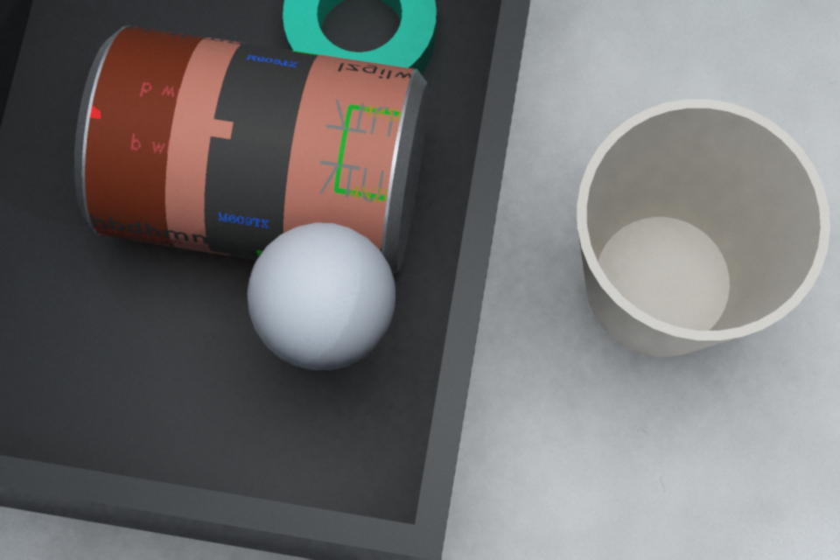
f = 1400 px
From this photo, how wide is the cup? approximately 79 millimeters
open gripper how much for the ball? approximately 46 millimeters
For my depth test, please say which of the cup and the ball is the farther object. the cup
